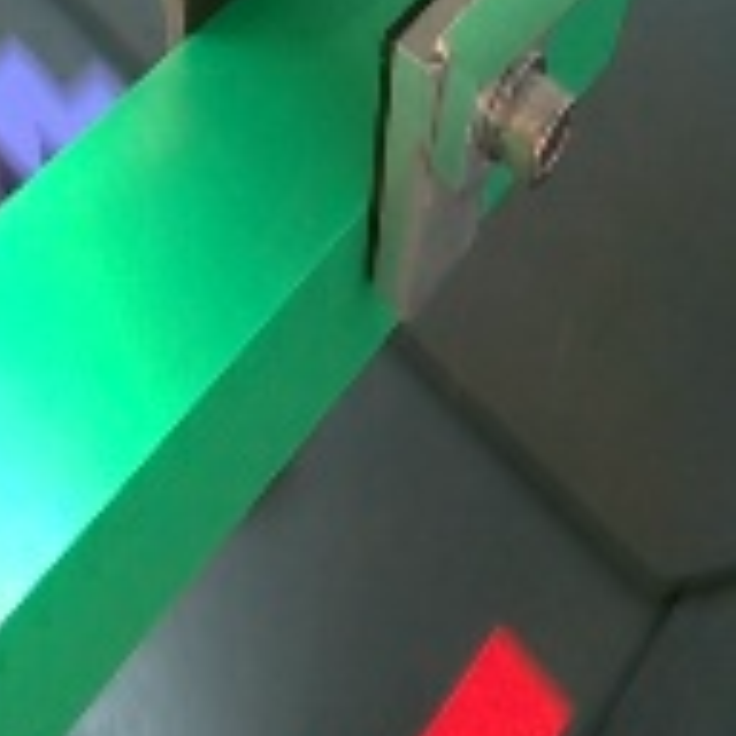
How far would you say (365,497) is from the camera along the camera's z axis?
0.389m

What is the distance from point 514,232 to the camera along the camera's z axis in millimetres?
386

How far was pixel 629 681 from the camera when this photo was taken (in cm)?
37.3

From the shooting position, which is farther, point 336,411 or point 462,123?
point 336,411

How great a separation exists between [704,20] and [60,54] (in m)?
0.315

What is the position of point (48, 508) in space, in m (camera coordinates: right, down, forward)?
(-0.041, 0.014, 0.112)

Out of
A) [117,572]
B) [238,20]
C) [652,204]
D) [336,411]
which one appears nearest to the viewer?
[117,572]

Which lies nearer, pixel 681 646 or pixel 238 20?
pixel 238 20

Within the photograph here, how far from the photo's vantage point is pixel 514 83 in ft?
0.400

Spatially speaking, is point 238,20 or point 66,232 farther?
point 238,20

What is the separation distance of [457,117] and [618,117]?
0.259 metres

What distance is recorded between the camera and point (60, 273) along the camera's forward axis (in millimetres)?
128

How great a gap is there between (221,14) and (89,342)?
0.058 meters

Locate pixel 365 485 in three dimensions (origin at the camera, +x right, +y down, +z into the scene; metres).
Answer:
(-0.002, 0.038, 0.391)

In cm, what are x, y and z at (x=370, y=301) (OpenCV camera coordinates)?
(0.0, -0.9, 15.6)

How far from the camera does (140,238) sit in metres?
0.133

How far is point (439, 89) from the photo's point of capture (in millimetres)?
122

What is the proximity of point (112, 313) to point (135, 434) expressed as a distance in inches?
0.63

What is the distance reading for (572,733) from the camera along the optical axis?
36.1cm

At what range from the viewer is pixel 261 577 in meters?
0.368

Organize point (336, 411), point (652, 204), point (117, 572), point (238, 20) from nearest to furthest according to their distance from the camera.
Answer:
point (117, 572)
point (238, 20)
point (652, 204)
point (336, 411)

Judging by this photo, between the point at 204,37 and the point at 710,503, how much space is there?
27.9 cm

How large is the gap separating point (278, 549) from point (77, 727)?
0.096m
